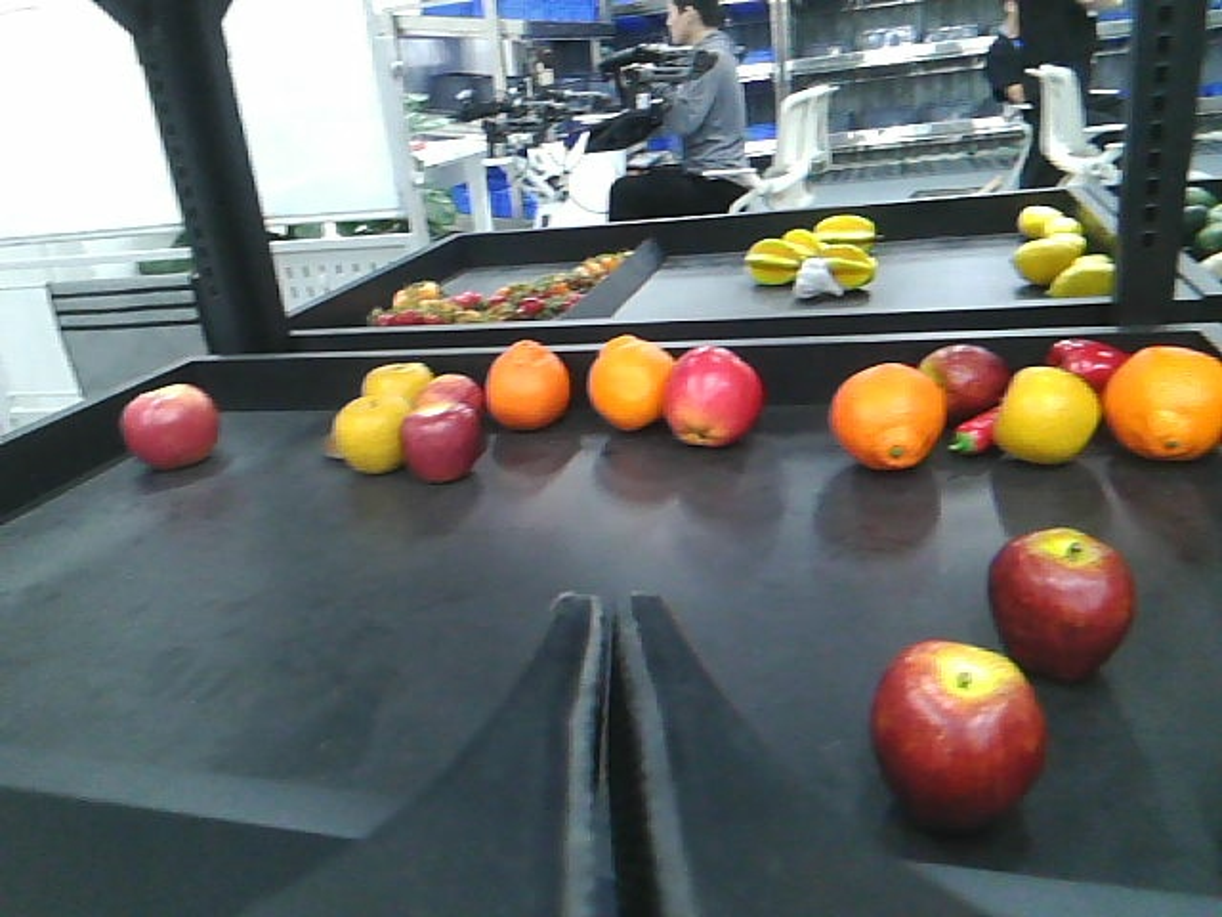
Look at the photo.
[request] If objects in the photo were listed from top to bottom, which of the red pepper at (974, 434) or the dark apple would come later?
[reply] the dark apple
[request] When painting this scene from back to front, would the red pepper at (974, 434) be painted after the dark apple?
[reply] no
